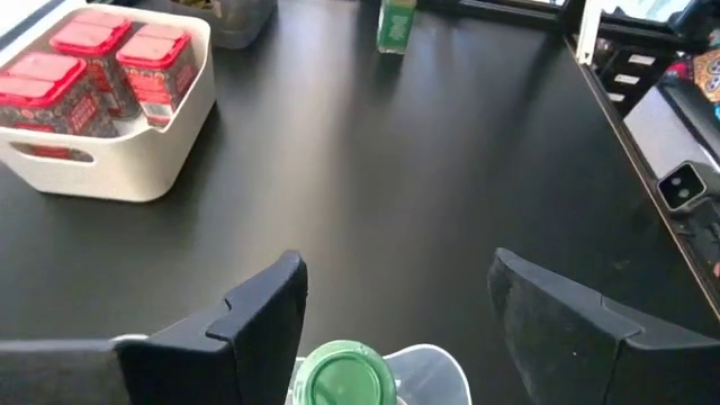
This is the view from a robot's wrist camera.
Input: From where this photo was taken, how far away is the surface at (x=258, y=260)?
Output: 30.9 cm.
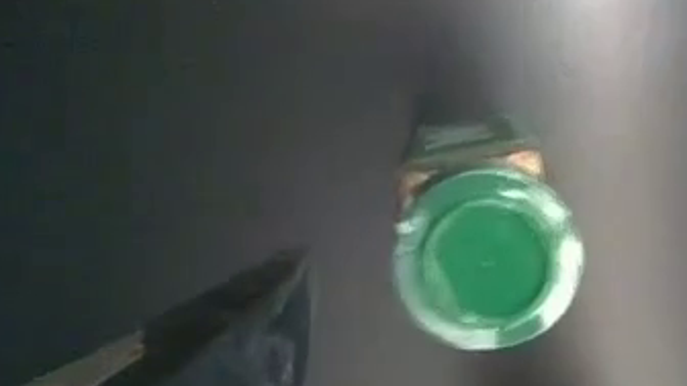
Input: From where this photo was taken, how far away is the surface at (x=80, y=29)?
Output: 26.8 cm.
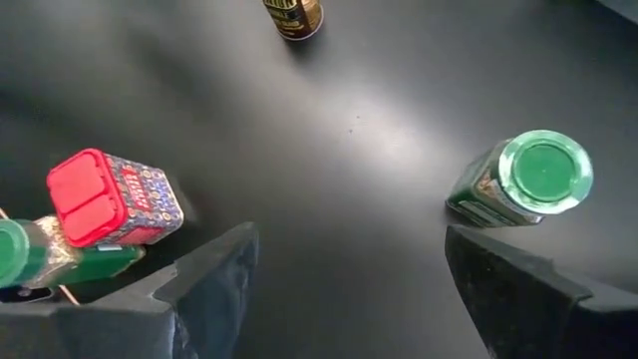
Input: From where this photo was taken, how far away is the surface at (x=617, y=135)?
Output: 26.3 cm.
